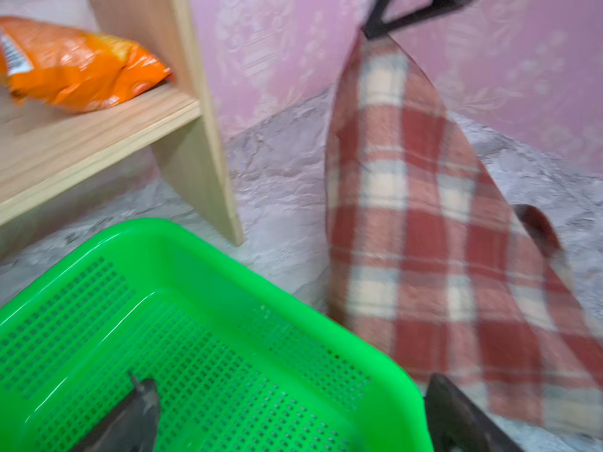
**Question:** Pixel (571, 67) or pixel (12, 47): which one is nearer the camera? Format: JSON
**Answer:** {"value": "pixel (12, 47)"}

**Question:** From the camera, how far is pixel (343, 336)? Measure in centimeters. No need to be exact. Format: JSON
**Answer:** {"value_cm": 27}

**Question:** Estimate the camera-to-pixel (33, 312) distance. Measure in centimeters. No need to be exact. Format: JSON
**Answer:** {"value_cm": 31}

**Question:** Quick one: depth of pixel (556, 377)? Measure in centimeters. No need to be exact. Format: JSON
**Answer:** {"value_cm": 29}

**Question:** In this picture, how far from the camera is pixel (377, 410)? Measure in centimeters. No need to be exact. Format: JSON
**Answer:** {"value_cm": 28}

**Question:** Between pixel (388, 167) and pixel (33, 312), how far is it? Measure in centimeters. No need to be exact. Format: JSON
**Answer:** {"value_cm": 37}

